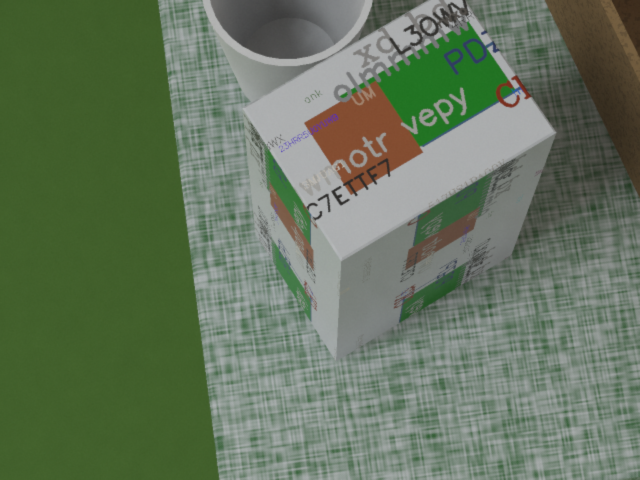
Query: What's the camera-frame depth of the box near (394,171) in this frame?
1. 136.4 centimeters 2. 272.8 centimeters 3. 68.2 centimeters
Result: 3. 68.2 centimeters
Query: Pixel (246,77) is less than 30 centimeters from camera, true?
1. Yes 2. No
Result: 2. No
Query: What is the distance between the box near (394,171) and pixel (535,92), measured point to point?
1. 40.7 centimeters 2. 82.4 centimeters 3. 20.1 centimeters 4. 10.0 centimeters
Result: 3. 20.1 centimeters
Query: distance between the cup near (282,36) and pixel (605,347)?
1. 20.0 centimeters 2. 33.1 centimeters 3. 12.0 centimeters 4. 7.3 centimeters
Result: 1. 20.0 centimeters
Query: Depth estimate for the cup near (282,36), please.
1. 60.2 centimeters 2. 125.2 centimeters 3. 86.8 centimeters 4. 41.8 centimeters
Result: 3. 86.8 centimeters
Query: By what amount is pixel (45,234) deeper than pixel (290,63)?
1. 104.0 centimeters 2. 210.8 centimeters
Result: 1. 104.0 centimeters
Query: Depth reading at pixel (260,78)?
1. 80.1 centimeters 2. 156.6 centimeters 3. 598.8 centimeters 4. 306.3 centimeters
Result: 1. 80.1 centimeters
